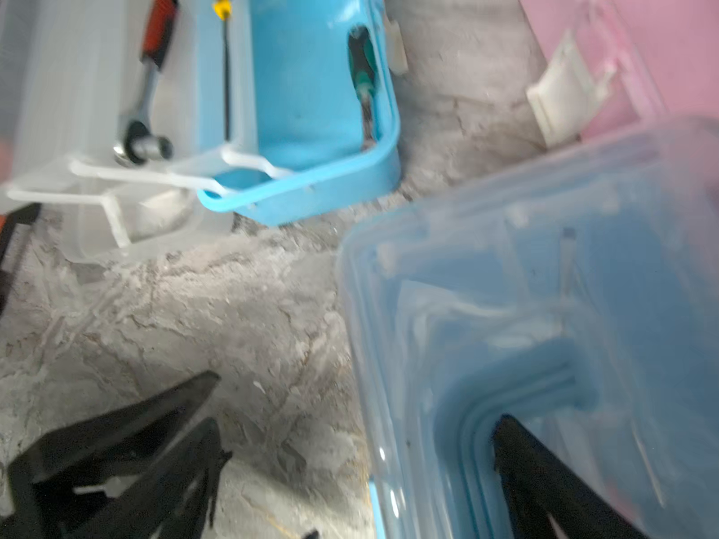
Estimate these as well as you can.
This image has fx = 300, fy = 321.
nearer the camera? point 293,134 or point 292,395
Point 292,395.
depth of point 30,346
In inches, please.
~13.7 inches.
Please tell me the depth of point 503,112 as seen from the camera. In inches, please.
~9.4 inches.
